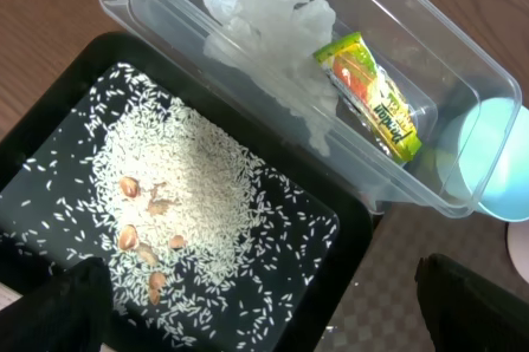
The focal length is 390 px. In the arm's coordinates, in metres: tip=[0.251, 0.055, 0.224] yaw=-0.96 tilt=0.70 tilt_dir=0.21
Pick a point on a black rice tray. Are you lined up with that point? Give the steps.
Black rice tray: pixel (28, 217)
Where the gripper would land if lowered vertically: (171, 230)
Error right in the image ≈ -0.106 m
Error up in the image ≈ 0.009 m
Image right, in the arm's axes = (cos(yaw), sin(yaw)) = (cos(-0.96), sin(-0.96)) = (0.574, -0.819)
Image up, in the arm's axes = (-sin(yaw), cos(yaw)) = (0.819, 0.574)
Move = error right × image right + error up × image up = -0.106 × (0.574, -0.819) + 0.009 × (0.819, 0.574) = (-0.053, 0.092) m
Target = tip + move = (0.251, 0.055) + (-0.053, 0.092) = (0.198, 0.147) m
Length of the move = √((-0.053)² + 0.092²) = 0.106 m
Lined up (within 0.02 m)? 0.106 ≥ 0.02, so no
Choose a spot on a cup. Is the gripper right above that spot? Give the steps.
Cup: pixel (515, 196)
Where the gripper would land if lowered vertically: (171, 230)
Error right in the image ≈ 0.334 m
Error up in the image ≈ 0.031 m
Image right, in the arm's axes = (cos(yaw), sin(yaw)) = (cos(-0.96), sin(-0.96)) = (0.574, -0.819)
Image up, in the arm's axes = (-sin(yaw), cos(yaw)) = (0.819, 0.574)
Move = error right × image right + error up × image up = 0.334 × (0.574, -0.819) + 0.031 × (0.819, 0.574) = (0.217, -0.256) m
Target = tip + move = (0.251, 0.055) + (0.217, -0.256) = (0.468, -0.201) m
Length of the move = √(0.217² + (-0.256)²) = 0.336 m
Lined up (within 0.02 m)? 0.336 ≥ 0.02, so no
